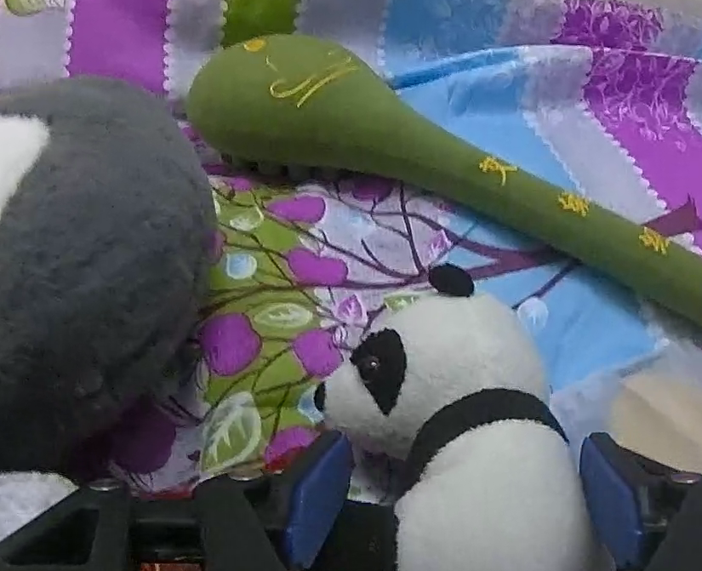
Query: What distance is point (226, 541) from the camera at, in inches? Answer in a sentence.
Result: Point (226, 541) is at a depth of 3.1 in.
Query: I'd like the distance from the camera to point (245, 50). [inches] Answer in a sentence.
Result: Along the camera's viewing axis, point (245, 50) is 12.9 in out.
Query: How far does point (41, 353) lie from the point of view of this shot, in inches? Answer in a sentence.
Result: The depth of point (41, 353) is 5.8 in.
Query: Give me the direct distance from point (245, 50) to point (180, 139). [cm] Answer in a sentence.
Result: Between point (245, 50) and point (180, 139), the distance is 14.1 cm.
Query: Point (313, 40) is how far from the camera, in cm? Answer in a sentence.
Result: Along the camera's viewing axis, point (313, 40) is 34.0 cm out.
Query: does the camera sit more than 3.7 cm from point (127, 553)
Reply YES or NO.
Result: YES
